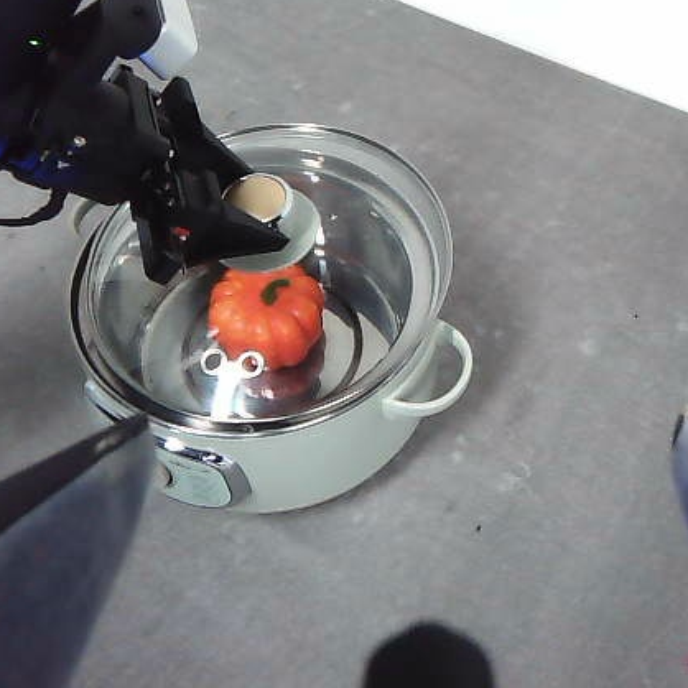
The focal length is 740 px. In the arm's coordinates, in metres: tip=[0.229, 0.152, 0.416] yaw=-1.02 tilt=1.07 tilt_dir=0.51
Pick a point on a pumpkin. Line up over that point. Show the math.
Pumpkin: pixel (265, 313)
Spot straight below the gripper: below the picture
Error right in the picture ≈ -0.079 m
Error up in the picture ≈ 0.244 m
Picture right, in the arm's axes = (cos(yaw), sin(yaw)) = (cos(-1.02), sin(-1.02)) = (0.523, -0.852)
Picture up, in the arm's axes = (-sin(yaw), cos(yaw)) = (0.852, 0.523)
Move = error right × picture right + error up × picture up = -0.079 × (0.523, -0.852) + 0.244 × (0.852, 0.523) = (0.167, 0.195) m
Goal = tip + move = (0.229, 0.152) + (0.167, 0.195) = (0.396, 0.347) m
Distance to move = √(0.167² + 0.195²) = 0.257 m
Lined up already (within 0.02 m)? 0.257 ≥ 0.02, so no
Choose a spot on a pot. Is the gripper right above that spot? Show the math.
Pot: pixel (259, 440)
Spot straight below the gripper: below the picture
Error right in the picture ≈ -0.066 m
Error up in the picture ≈ 0.138 m
Picture right, in the arm's axes = (cos(yaw), sin(yaw)) = (cos(-1.02), sin(-1.02)) = (0.523, -0.852)
Picture up, in the arm's axes = (-sin(yaw), cos(yaw)) = (0.852, 0.523)
Move = error right × picture right + error up × picture up = -0.066 × (0.523, -0.852) + 0.138 × (0.852, 0.523) = (0.083, 0.128) m
Goal = tip + move = (0.229, 0.152) + (0.083, 0.128) = (0.312, 0.280) m
Distance to move = √(0.083² + 0.128²) = 0.153 m
Lined up (within 0.02 m)? 0.153 ≥ 0.02, so no
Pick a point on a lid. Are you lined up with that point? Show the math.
Lid: pixel (361, 211)
Spot straight below the gripper: below the picture
Error right in the picture ≈ -0.020 m
Error up in the picture ≈ 0.330 m
Picture right, in the arm's axes = (cos(yaw), sin(yaw)) = (cos(-1.02), sin(-1.02)) = (0.523, -0.852)
Picture up, in the arm's axes = (-sin(yaw), cos(yaw)) = (0.852, 0.523)
Move = error right × picture right + error up × picture up = -0.020 × (0.523, -0.852) + 0.330 × (0.852, 0.523) = (0.271, 0.190) m
Goal = tip + move = (0.229, 0.152) + (0.271, 0.190) = (0.500, 0.342) m
Distance to move = √(0.271² + 0.190²) = 0.331 m
Lined up (within 0.02 m)? 0.331 ≥ 0.02, so no
